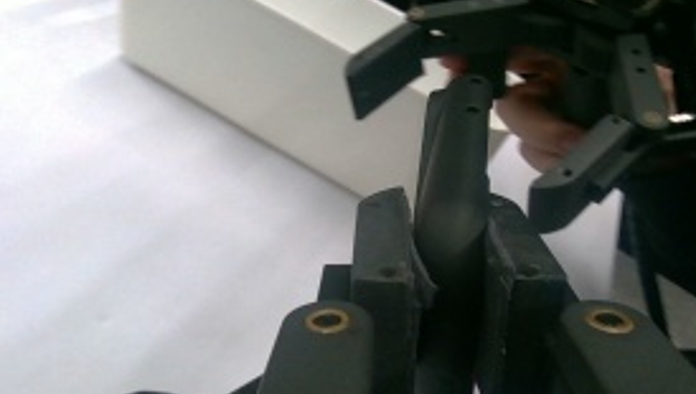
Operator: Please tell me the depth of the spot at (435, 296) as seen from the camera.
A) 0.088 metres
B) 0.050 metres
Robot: A)
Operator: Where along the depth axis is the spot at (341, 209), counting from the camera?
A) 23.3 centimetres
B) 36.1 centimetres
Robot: B)
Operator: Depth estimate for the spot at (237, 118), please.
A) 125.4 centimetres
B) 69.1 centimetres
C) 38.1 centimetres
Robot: C)
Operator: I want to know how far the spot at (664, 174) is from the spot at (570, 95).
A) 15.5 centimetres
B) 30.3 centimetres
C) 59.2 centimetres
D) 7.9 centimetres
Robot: D)
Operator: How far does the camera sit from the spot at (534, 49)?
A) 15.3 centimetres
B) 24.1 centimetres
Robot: B)
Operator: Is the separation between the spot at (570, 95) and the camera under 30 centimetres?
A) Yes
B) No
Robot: A)
